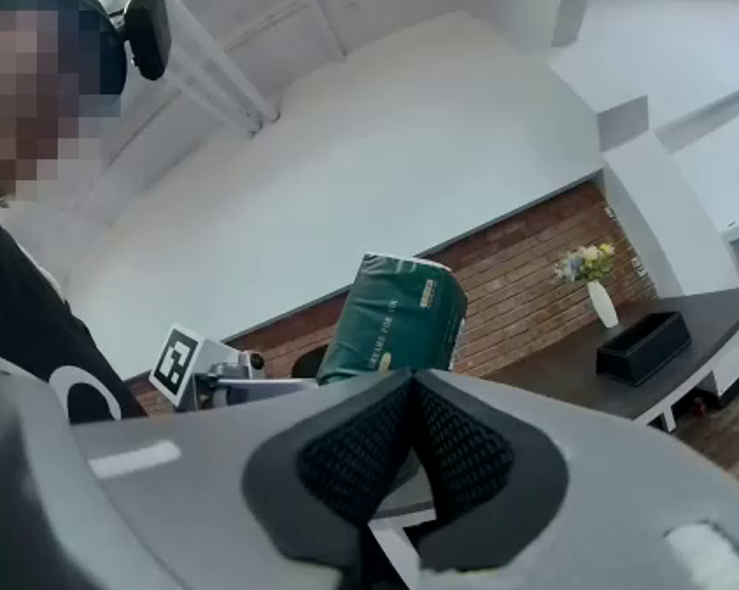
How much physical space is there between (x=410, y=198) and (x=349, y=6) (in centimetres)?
139.3

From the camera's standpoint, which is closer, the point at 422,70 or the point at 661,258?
the point at 661,258

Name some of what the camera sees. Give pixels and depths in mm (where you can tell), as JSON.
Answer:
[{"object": "tray", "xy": [641, 345], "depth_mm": 398}, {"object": "packet", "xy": [393, 321]}]

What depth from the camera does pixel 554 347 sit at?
990mm

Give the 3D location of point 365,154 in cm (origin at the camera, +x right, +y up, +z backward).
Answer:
(-4.2, 74.6, -130.1)

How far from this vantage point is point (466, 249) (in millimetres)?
1210

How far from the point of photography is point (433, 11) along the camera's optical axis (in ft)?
3.869

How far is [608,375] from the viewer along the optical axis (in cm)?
52.3

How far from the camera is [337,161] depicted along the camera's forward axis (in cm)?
135.5

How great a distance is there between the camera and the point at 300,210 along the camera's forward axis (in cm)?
140.5

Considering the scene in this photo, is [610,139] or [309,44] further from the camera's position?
[309,44]

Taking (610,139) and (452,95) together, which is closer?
(610,139)

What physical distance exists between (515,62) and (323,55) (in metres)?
1.313

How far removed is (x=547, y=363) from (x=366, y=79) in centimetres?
184.9

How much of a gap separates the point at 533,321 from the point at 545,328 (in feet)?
0.221

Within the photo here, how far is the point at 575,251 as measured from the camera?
40.14 inches

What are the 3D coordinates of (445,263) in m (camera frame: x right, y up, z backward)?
(0.368, 0.148, -1.243)

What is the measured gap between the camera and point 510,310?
3.697 feet
